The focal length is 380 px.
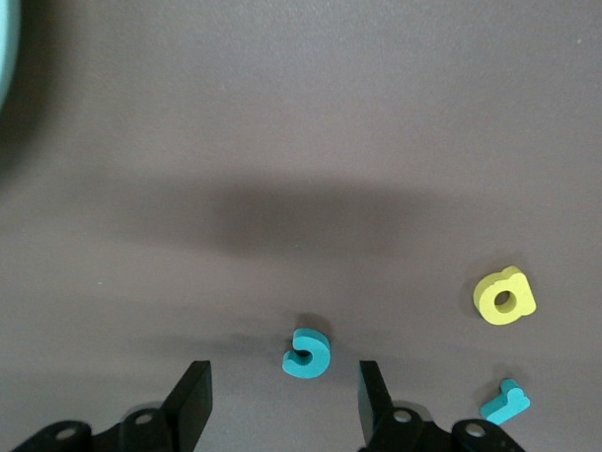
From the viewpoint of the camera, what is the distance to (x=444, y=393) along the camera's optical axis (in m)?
0.198

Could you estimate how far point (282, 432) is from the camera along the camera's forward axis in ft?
0.681

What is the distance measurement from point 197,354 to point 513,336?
159 mm

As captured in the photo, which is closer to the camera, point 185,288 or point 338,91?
point 338,91

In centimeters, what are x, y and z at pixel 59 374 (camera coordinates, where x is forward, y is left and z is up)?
(19.7, 12.5, -7.7)

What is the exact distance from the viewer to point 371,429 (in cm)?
11.9

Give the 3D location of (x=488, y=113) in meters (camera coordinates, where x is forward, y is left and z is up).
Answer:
(0.154, -0.076, 0.046)

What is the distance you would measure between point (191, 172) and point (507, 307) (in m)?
0.158

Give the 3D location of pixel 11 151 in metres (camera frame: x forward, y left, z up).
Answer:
(0.159, 0.119, 0.031)

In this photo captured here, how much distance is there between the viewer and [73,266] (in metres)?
0.177

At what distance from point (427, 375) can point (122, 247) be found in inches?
6.41

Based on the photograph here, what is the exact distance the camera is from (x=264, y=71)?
15.0 cm

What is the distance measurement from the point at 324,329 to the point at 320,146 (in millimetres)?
88

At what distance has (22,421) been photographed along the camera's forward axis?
207mm

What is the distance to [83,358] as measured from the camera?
0.194m

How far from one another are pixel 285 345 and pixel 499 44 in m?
0.161

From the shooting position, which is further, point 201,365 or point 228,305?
point 228,305

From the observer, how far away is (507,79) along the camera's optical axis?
5.89 inches

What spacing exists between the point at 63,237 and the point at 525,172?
205 millimetres

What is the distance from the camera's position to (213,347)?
191 mm
